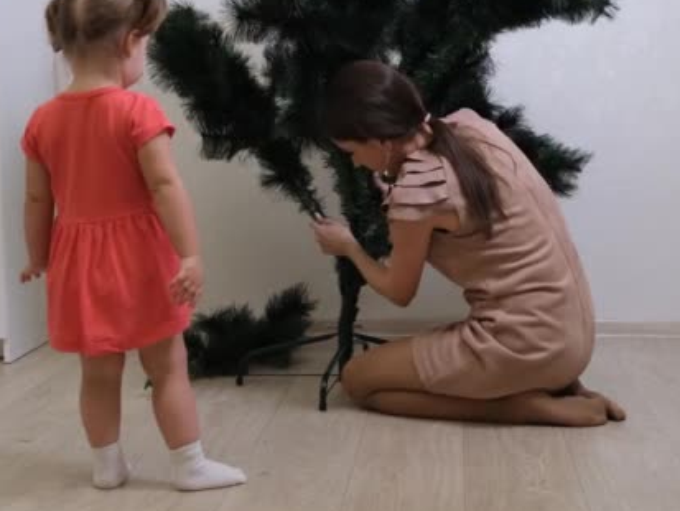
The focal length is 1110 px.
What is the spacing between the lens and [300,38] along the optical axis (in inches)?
80.2

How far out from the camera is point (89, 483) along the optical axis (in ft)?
5.35

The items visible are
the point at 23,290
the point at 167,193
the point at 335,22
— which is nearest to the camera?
the point at 167,193

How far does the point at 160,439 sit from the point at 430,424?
18.4 inches

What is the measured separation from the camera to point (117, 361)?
1591mm

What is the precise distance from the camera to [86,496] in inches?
61.7

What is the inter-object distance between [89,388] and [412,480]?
488mm

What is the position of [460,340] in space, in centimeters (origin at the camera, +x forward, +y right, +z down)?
(198, 21, 15)

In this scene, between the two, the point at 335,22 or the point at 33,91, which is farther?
the point at 33,91

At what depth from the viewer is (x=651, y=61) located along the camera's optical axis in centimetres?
263

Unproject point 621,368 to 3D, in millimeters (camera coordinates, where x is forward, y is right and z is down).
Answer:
(2353, 595, 239)

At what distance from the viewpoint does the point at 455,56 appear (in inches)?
81.4

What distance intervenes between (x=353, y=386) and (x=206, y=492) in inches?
21.0

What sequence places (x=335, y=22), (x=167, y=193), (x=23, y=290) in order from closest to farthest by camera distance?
(x=167, y=193)
(x=335, y=22)
(x=23, y=290)

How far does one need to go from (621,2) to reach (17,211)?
147 centimetres

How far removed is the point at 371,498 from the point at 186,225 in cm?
46

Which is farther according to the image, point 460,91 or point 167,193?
point 460,91

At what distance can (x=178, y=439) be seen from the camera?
159cm

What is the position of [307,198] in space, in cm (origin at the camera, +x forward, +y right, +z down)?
(221, -7, -11)

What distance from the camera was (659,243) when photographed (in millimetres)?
2689

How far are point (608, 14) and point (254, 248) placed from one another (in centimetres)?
107

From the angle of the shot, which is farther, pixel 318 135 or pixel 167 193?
pixel 318 135

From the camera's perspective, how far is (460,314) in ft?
8.89
